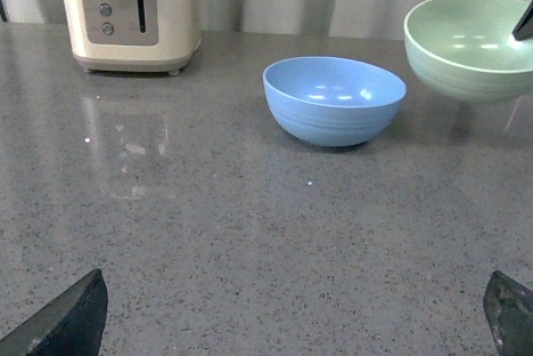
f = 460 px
hand lateral shift for the blue bowl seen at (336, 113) - 6.4 cm to the right
distance camera to the blue bowl - 37.6 cm
